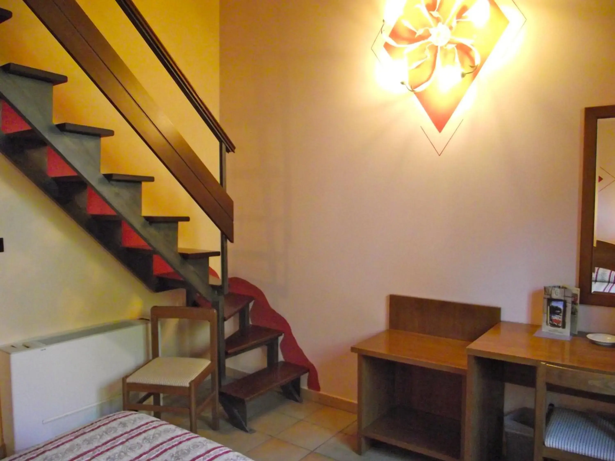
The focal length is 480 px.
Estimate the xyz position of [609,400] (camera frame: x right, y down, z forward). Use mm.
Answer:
(1460, 824, 2314)

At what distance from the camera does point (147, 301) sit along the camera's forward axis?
11.1 feet

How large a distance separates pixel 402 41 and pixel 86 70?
1.77 metres

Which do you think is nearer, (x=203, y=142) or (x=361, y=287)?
(x=361, y=287)

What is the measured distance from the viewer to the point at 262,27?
3604mm

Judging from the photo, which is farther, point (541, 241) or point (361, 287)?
point (361, 287)

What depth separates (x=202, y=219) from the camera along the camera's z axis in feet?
12.5

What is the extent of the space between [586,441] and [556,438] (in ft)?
0.37

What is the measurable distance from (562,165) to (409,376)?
4.88ft

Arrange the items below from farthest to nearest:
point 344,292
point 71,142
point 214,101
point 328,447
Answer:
point 214,101
point 344,292
point 328,447
point 71,142

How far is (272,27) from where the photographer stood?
3547 millimetres

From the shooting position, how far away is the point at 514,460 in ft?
8.21

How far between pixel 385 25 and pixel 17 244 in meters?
2.51

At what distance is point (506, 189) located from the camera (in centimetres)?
262

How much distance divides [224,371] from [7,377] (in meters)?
1.24

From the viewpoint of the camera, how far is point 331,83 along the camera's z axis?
10.6 ft

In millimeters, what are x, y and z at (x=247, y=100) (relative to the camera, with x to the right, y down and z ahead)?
(-471, -1016, 3740)

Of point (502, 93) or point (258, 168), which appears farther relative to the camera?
point (258, 168)

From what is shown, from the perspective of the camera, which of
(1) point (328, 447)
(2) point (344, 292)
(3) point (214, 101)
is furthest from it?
(3) point (214, 101)

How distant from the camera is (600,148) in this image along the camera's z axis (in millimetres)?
2352

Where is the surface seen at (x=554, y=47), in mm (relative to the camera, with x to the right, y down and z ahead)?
(1261, -933, 2443)

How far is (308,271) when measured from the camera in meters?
3.44

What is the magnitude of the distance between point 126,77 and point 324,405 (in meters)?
2.43
